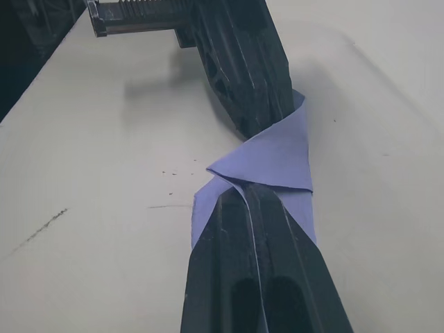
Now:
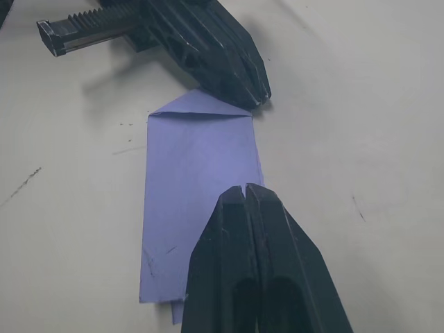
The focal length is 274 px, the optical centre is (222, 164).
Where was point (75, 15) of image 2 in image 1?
moved
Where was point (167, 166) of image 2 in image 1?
hidden
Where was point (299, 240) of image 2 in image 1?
on the gripper
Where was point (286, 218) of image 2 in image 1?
on the gripper
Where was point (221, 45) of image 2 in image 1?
moved
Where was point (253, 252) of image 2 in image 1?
on the gripper
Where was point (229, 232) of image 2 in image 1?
on the gripper
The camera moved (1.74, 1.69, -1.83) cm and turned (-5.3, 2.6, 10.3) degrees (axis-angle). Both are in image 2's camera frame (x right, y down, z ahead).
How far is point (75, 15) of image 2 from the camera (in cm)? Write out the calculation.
In image 1: it moved, so can't triangulate
Depth ~ 11.7 cm
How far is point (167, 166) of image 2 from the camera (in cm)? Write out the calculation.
In image 1: hidden, so can't triangulate
Depth ~ 11.2 cm
